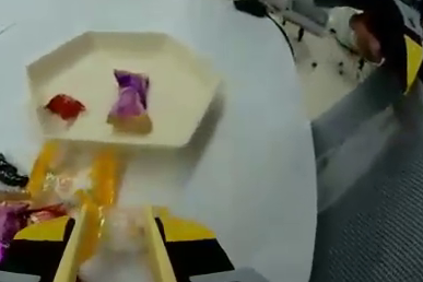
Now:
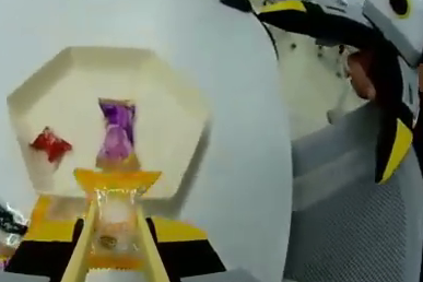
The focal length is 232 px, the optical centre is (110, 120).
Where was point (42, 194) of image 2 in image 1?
[50, 138]
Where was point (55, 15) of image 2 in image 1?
[77, 16]
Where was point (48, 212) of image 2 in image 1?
[54, 163]
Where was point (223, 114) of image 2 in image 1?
[237, 91]
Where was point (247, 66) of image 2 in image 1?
[260, 56]
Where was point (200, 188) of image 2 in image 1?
[216, 152]
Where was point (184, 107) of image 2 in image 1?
[197, 81]
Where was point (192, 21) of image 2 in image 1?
[207, 21]
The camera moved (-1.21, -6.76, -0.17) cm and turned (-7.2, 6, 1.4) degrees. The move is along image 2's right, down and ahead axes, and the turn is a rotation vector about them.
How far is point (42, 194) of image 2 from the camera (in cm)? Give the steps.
Same point in image 1: (50, 138)
Lens distortion: too large to triangulate
Depth by eye ≈ 17.6 cm
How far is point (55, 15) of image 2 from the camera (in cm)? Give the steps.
Same point in image 1: (77, 16)
Lens distortion: too large to triangulate
Depth by eye ≈ 41.3 cm
